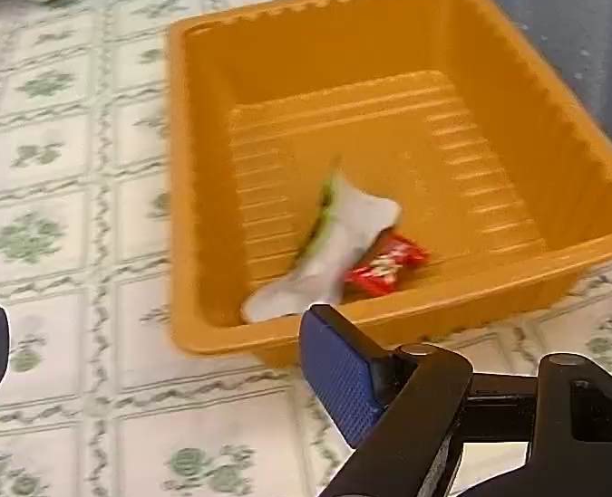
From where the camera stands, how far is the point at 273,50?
450mm

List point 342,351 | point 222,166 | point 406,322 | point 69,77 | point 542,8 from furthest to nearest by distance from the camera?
point 542,8, point 69,77, point 222,166, point 406,322, point 342,351

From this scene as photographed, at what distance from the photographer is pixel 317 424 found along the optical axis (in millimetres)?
301

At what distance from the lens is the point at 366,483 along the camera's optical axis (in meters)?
0.069

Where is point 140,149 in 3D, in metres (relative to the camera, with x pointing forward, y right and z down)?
(0.448, -0.111, -0.067)

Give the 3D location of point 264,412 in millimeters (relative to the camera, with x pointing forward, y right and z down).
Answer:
(307, -17, 75)

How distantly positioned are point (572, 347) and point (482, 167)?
0.442ft

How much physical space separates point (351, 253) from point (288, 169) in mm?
97

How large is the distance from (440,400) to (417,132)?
362 millimetres

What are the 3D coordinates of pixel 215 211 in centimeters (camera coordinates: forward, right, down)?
(34.7, -4.6, -1.9)

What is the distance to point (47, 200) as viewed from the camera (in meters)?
0.423

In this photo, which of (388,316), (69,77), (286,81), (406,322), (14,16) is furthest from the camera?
(14,16)

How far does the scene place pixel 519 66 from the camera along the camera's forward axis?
36.9 centimetres

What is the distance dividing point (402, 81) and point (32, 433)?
0.331 m

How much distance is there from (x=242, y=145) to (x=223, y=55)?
0.214ft

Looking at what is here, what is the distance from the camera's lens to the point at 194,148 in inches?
13.97

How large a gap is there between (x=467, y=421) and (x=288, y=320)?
6.87 inches

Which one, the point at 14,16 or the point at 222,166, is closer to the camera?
the point at 222,166

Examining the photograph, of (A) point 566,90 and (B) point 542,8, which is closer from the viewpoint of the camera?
(A) point 566,90

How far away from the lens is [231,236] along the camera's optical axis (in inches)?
14.16

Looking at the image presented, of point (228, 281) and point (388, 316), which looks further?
point (228, 281)

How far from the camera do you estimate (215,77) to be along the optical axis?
450 mm

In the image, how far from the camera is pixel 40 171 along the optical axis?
0.444m
